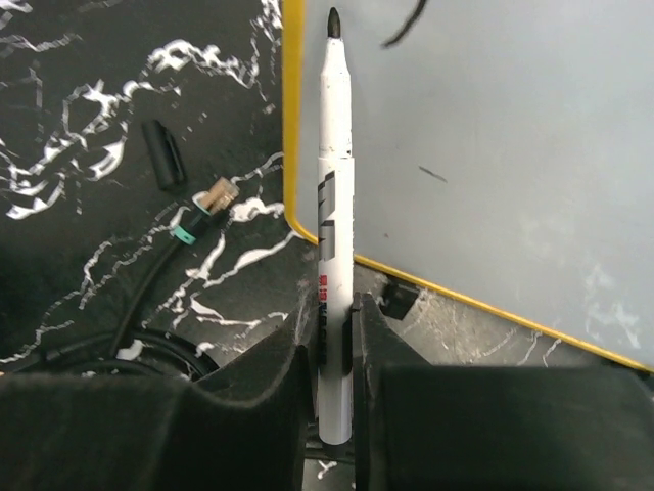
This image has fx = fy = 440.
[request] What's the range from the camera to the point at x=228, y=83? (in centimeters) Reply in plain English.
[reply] It's about 27.8 cm away.
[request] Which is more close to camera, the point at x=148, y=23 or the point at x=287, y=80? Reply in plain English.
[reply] The point at x=287, y=80, by the look of it.
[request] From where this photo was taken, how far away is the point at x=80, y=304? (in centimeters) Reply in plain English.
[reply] 27.1 cm.
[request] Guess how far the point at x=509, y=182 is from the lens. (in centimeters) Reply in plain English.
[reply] Roughly 14.1 cm from the viewpoint.
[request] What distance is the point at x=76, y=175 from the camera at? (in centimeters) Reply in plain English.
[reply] I'd say 27.6 cm.
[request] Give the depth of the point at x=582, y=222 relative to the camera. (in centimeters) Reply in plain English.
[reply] That's 14.5 cm.
